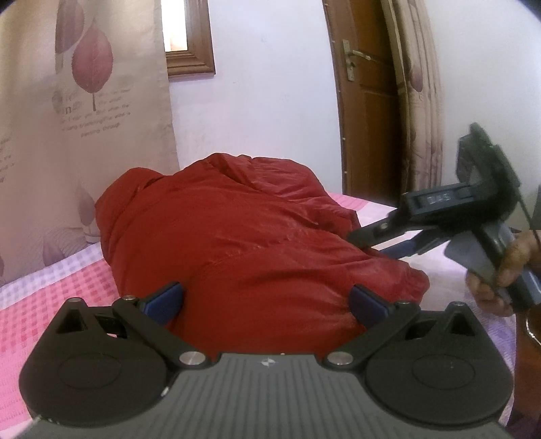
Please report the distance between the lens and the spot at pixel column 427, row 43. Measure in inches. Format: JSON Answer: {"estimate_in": 33.3}
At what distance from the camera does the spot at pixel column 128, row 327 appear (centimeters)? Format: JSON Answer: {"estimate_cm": 7.3}
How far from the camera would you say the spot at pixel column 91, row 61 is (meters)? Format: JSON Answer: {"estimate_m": 0.314}
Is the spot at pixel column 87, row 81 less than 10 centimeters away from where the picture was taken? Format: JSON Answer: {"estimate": false}
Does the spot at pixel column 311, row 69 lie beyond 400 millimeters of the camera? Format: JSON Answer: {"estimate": true}
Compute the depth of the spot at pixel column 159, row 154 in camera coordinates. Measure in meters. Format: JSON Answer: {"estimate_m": 0.505}
